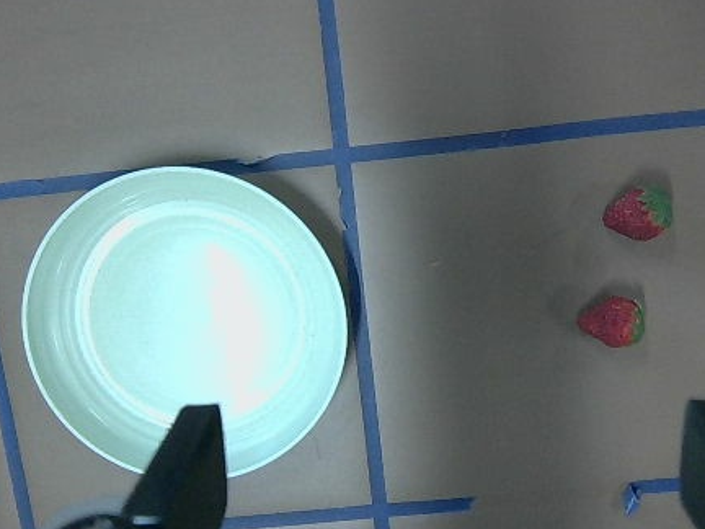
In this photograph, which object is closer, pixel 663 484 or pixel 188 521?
pixel 188 521

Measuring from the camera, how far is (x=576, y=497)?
1.646 feet

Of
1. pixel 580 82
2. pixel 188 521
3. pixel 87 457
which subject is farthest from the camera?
pixel 87 457

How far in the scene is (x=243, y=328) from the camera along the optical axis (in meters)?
0.49

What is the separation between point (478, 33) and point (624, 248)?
159mm

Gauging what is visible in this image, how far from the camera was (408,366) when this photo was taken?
49.0 cm

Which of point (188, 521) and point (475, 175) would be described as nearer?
point (188, 521)

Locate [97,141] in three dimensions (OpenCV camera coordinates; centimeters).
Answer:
(-15.6, -7.6, 47.4)

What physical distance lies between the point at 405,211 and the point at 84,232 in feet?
0.64

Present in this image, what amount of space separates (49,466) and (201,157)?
23.3 centimetres

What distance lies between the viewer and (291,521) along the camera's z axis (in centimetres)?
52.0

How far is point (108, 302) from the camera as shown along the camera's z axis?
19.23 inches

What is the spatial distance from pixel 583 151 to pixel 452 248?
0.10 meters

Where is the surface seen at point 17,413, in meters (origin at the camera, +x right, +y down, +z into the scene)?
(-0.219, 0.098, 0.517)

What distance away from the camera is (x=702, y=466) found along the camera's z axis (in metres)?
0.13

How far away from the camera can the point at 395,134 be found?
0.46 meters

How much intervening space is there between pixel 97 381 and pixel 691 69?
41.2 centimetres

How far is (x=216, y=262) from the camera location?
478mm

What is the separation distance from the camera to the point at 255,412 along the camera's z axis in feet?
1.62

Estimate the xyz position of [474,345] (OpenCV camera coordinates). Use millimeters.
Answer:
(77, 51, 484)

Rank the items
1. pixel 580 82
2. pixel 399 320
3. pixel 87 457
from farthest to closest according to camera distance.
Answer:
pixel 87 457
pixel 399 320
pixel 580 82

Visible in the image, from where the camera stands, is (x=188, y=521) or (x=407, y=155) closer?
(x=188, y=521)

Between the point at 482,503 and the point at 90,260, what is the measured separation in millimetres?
296
